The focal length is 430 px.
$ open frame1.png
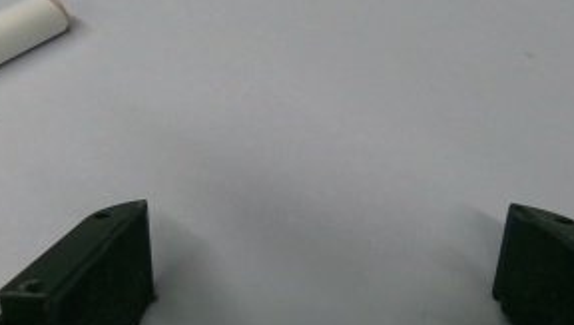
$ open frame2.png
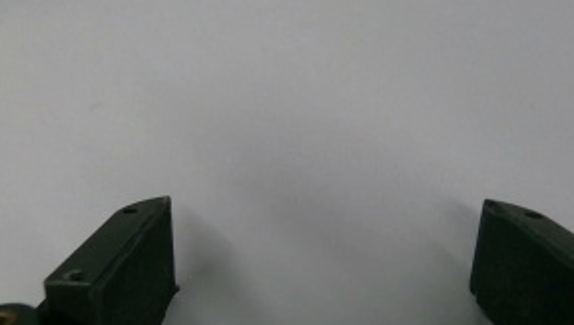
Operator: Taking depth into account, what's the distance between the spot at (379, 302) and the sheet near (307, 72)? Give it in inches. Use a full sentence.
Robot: The segment joining the spot at (379, 302) and the sheet near (307, 72) has a length of 2.9 inches.
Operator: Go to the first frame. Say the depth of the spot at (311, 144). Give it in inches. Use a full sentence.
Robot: Relative to the camera, the spot at (311, 144) sits at a depth of 4.8 inches.
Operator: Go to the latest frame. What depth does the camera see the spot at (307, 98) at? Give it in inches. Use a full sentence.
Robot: From the lens, the spot at (307, 98) is about 5.2 inches away.
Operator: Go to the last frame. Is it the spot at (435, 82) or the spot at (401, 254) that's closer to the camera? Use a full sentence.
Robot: Between the spot at (435, 82) and the spot at (401, 254), the one more in the foreground is the spot at (401, 254).
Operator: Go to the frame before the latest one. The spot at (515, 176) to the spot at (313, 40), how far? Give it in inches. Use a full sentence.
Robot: The Euclidean distance from the spot at (515, 176) to the spot at (313, 40) measures 2.9 inches.
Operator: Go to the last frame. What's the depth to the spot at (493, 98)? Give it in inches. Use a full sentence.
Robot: The spot at (493, 98) sits 5.2 inches from the camera.
